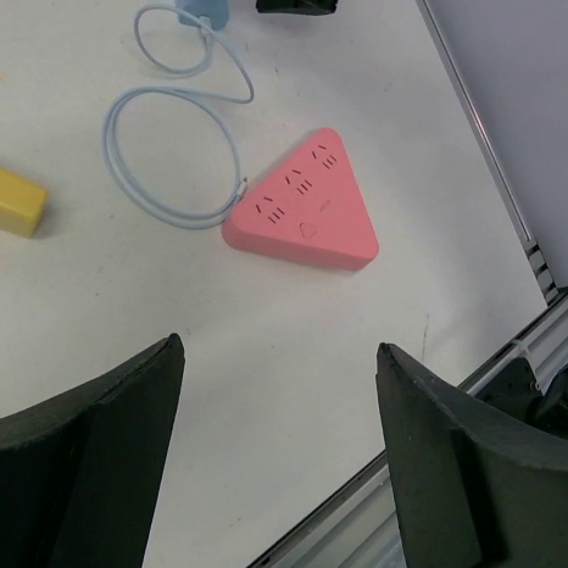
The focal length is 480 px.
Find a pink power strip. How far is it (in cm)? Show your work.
Position in the image: (306, 215)
Edge pixels: (271, 175), (353, 270)
Apparent size = sqrt((353 - 271)^2 + (270 - 175)^2) = 125 px
True size ≈ 11.1 cm
Depth = focal length * true size / apparent size = 480 * 11.1 / 125 = 42.6 cm
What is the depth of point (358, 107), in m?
0.518
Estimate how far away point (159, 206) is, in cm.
37.8
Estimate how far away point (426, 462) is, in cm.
9.4
